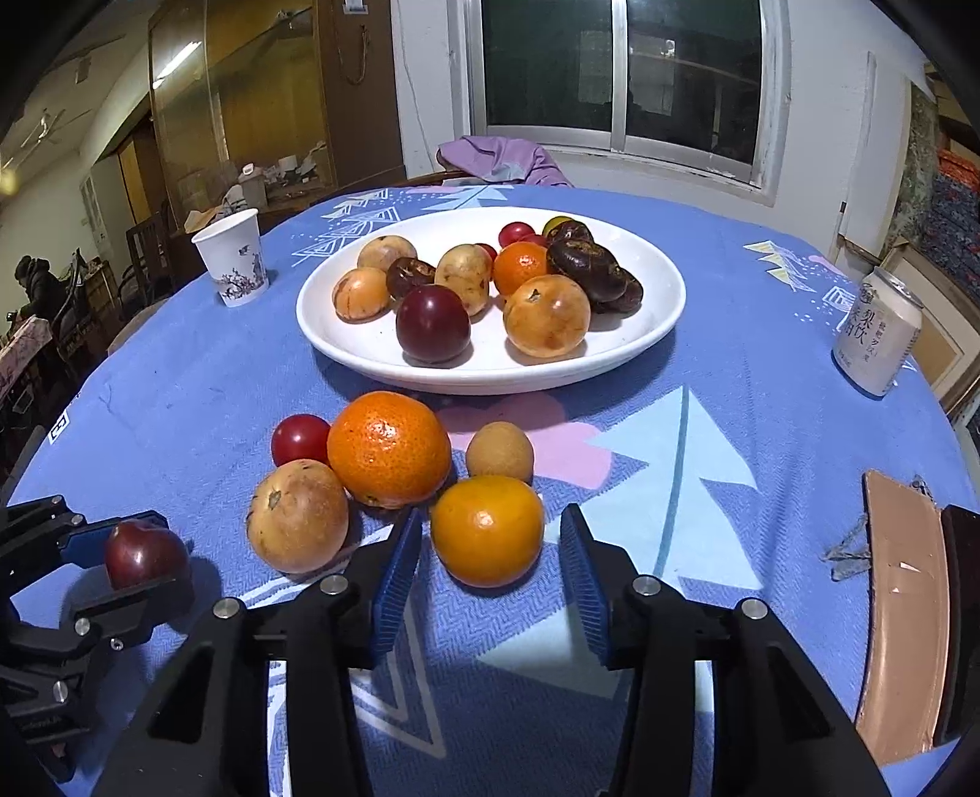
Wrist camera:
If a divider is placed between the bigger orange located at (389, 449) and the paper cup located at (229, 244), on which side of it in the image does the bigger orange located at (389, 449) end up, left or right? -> right
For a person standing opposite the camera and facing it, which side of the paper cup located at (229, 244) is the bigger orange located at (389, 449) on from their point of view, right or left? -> left
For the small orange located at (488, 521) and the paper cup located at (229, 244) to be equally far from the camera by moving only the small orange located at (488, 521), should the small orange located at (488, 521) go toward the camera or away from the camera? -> away from the camera
